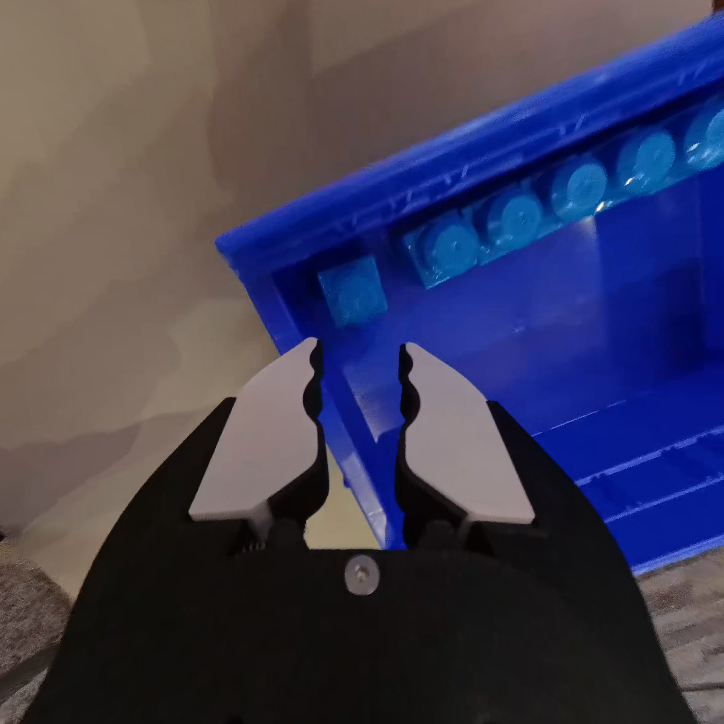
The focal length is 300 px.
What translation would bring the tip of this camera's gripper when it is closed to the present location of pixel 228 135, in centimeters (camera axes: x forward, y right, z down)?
(2.9, -7.7, -12.2)

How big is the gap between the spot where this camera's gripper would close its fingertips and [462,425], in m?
0.071

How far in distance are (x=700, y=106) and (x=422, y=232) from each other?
0.136m

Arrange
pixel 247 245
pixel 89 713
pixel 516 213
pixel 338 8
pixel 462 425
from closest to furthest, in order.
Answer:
pixel 89 713, pixel 462 425, pixel 247 245, pixel 516 213, pixel 338 8

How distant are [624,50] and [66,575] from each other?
54.5 centimetres

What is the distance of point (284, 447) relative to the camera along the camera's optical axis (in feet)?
0.255

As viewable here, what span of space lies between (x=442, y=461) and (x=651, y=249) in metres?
0.243

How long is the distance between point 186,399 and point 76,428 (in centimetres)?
8.3

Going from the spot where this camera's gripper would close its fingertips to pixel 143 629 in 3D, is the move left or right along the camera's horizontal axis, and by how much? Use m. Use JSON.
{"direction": "left", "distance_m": 0.032}

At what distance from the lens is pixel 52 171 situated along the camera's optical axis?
6.81 inches

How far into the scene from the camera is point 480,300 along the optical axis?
21.0 cm

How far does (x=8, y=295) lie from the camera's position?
190 mm

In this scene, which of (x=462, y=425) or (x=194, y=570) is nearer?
(x=194, y=570)

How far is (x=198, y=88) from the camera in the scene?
167mm

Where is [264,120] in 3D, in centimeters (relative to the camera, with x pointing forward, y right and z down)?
(17.3, -5.5, -13.8)

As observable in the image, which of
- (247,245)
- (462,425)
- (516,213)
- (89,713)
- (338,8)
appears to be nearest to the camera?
(89,713)

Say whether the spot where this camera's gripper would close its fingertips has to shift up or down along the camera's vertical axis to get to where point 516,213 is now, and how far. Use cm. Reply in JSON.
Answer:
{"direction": "up", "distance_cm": 6.1}

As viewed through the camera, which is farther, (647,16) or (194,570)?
(647,16)

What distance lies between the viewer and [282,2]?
0.159 meters

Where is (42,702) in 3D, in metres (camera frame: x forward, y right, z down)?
(0.041, -0.043, 0.046)

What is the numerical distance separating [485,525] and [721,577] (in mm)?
2418

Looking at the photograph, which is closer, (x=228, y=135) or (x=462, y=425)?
(x=462, y=425)

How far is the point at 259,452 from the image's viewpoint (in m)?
0.076

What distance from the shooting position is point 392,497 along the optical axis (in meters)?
0.219

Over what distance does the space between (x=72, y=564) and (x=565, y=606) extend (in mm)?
367

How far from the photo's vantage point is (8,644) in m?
1.059

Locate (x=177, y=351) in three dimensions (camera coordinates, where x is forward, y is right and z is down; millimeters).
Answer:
(208, -126, -7)
